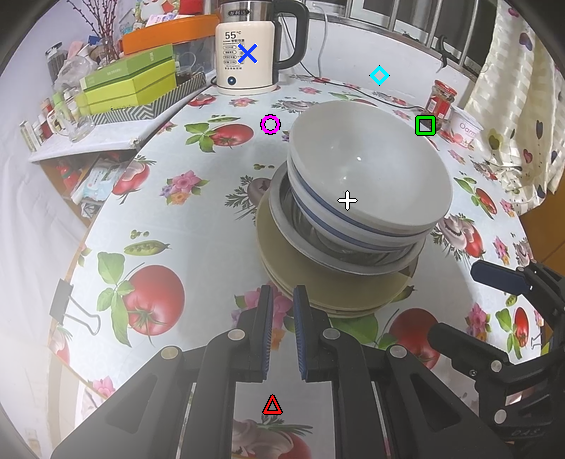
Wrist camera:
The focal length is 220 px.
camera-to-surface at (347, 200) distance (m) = 0.096
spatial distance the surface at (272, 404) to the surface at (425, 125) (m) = 0.634
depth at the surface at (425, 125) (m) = 0.418
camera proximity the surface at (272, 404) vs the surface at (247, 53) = surface at (272, 404)
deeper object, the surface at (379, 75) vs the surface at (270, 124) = surface at (379, 75)
